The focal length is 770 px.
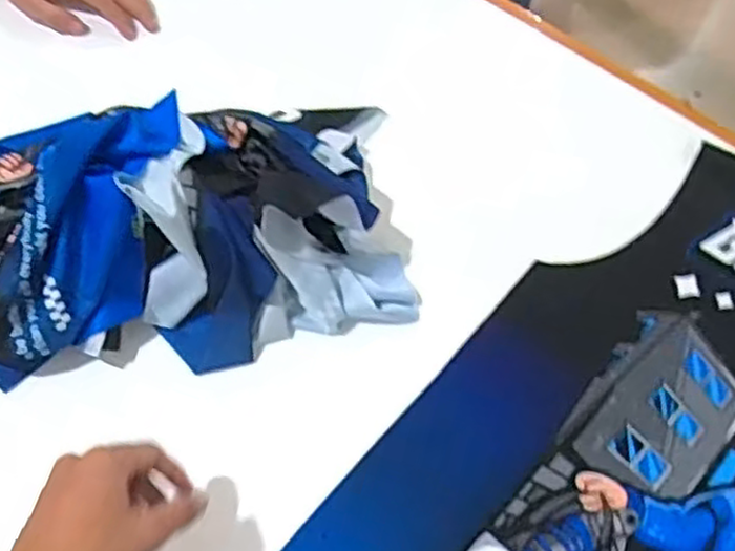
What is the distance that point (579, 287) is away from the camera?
680mm

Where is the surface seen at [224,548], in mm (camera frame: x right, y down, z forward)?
(-105, 200, 557)

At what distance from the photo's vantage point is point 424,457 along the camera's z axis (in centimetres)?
59.5

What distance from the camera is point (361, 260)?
658mm

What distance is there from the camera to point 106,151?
0.561 metres

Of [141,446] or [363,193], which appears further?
[363,193]

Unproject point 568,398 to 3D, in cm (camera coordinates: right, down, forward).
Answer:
(16.4, 10.0, 63.8)

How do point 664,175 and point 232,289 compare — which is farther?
point 664,175

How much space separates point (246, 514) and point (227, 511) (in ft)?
0.047

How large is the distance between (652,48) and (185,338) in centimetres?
178.5

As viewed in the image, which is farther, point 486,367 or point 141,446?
point 486,367

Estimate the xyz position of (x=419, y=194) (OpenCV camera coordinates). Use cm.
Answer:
(5.0, -7.9, 75.3)

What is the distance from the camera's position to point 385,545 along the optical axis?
56.5 centimetres

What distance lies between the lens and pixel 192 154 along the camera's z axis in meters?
0.600

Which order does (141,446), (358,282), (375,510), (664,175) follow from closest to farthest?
(141,446), (375,510), (358,282), (664,175)

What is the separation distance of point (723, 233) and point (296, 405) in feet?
1.423

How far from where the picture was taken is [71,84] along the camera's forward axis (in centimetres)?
80.5

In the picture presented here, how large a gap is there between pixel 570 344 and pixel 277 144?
0.979 feet

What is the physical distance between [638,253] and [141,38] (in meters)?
0.544

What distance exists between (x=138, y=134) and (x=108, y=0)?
0.898 ft

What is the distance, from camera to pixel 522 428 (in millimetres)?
615

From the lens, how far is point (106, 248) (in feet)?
1.901

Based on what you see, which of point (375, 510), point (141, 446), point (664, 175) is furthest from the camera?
point (664, 175)
